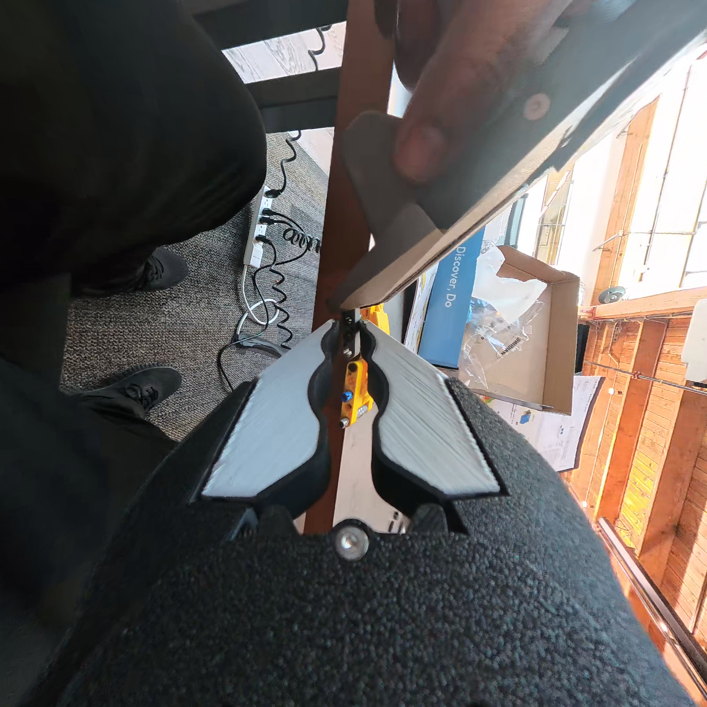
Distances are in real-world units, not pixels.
<question>The spot at 548,440 to the spot at 685,139, how far?</question>
<answer>A string stretched from the spot at 548,440 to the spot at 685,139 would measure 746.5 cm.</answer>
<question>The spot at 639,469 to the spot at 356,515, how far?</question>
<answer>A string stretched from the spot at 639,469 to the spot at 356,515 would measure 632.9 cm.</answer>
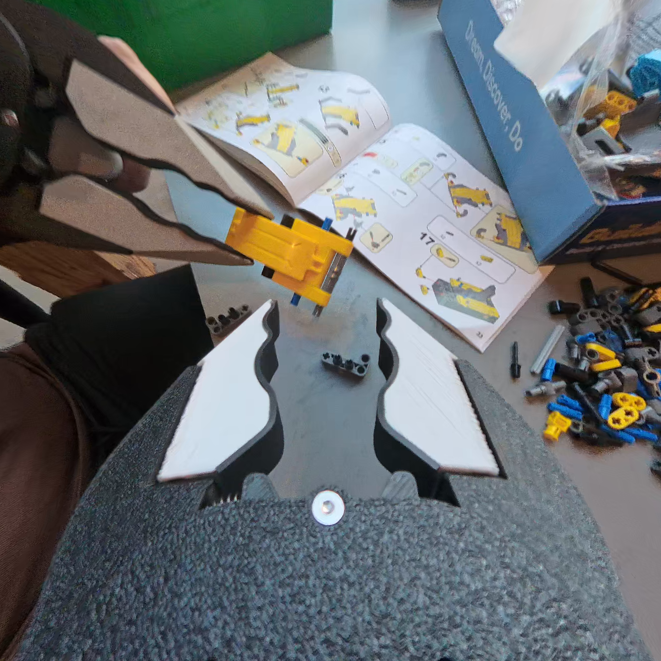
<question>The spot at 65,37 to the spot at 652,537, how far?</question>
<answer>A string stretched from the spot at 65,37 to the spot at 652,537 would measure 36.5 cm.</answer>
<question>The spot at 429,401 to the spot at 364,119, how far?</question>
<answer>A string stretched from the spot at 429,401 to the spot at 364,119 would measure 26.1 cm.</answer>
